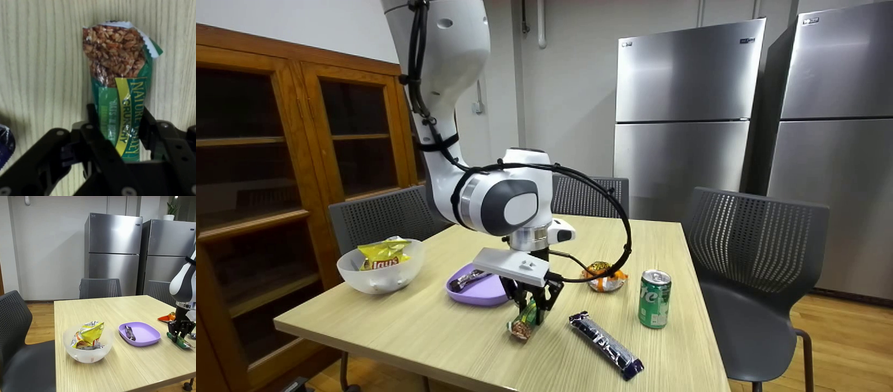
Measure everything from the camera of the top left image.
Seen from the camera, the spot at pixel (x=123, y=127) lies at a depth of 14.9 cm.
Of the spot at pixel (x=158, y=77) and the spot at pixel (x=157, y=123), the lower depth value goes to the spot at pixel (x=157, y=123).
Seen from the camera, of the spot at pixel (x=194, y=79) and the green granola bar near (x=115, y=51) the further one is the spot at pixel (x=194, y=79).
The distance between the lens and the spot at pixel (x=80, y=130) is 12.5 cm.
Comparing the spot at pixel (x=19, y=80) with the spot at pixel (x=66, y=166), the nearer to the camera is the spot at pixel (x=66, y=166).
